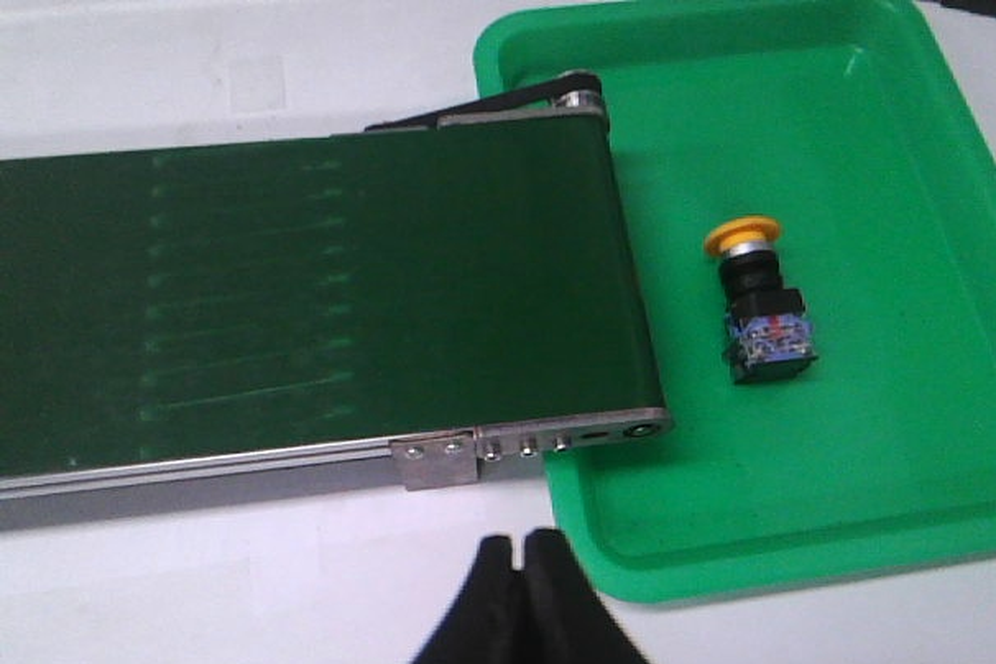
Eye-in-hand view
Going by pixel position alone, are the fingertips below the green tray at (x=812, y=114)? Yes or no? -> Yes.
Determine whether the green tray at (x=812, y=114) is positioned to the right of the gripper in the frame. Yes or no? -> Yes.
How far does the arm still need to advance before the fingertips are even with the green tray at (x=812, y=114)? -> For the fingertips to be even with the green tray at (x=812, y=114), the arm must advance 401 millimetres.
